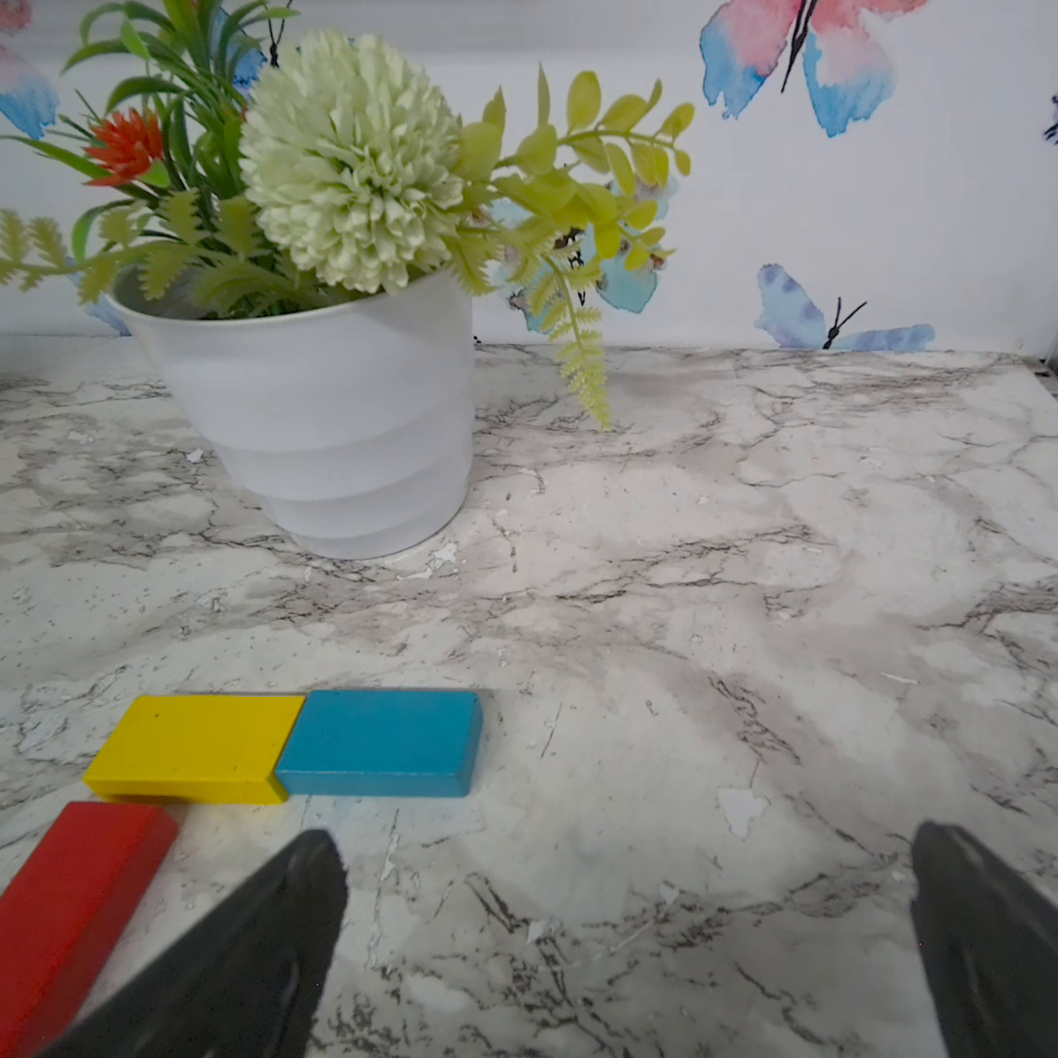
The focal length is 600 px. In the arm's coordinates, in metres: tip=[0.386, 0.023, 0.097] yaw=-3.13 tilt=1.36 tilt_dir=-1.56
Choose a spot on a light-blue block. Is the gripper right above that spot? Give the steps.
Light-blue block: at (377, 742)
Where the gripper would land: (617, 1036)
Gap right in the picture ≈ -0.079 m
Gap up in the picture ≈ 0.067 m
Picture right, in the arm's axes = (cos(yaw), sin(yaw)) = (cos(-3.13), sin(-3.13)) = (-1.000, -0.012)
Picture up, in the arm's axes = (-sin(yaw), cos(yaw)) = (0.012, -1.000)
Move = gap right * picture right + gap up * picture up = -0.079 * (-1.000, -0.012) + 0.067 * (0.012, -1.000) = (0.080, -0.066) m
Goal = tip + move = (0.386, 0.023) + (0.080, -0.066) = (0.466, -0.043) m
Distance to move = sqrt(0.080^2 + (-0.066)^2) = 0.104 m
Lined up (within 0.02 m)? 0.104 >= 0.02, so no
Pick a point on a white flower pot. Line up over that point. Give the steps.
White flower pot: at (330, 403)
Where the gripper would land: (617, 1036)
Gap right in the picture ≈ -0.102 m
Gap up in the picture ≈ 0.145 m
Picture right, in the arm's axes = (cos(yaw), sin(yaw)) = (cos(-3.13), sin(-3.13)) = (-1.000, -0.012)
Picture up, in the arm's axes = (-sin(yaw), cos(yaw)) = (0.012, -1.000)
Move = gap right * picture right + gap up * picture up = -0.102 * (-1.000, -0.012) + 0.145 * (0.012, -1.000) = (0.104, -0.144) m
Goal = tip + move = (0.386, 0.023) + (0.104, -0.144) = (0.490, -0.121) m
Distance to move = sqrt(0.104^2 + (-0.144)^2) = 0.178 m
Lined up to begin with (within 0.02 m)? 0.178 >= 0.02, so no
